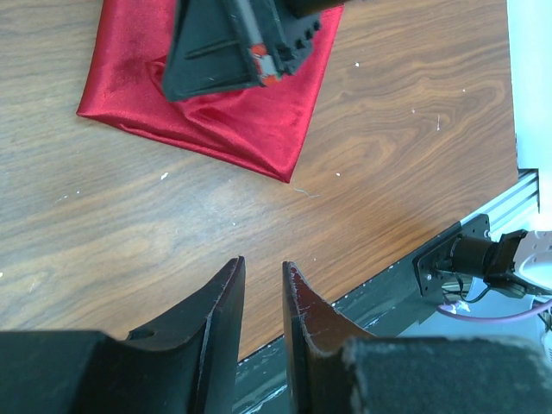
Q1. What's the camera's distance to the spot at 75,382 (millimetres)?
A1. ~34 millimetres

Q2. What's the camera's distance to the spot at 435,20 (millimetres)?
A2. ~487 millimetres

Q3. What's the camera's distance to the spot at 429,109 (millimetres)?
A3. ~504 millimetres

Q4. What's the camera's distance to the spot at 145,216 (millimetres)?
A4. ~316 millimetres

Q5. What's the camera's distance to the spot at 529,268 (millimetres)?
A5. ~413 millimetres

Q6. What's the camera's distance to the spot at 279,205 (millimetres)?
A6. ~389 millimetres

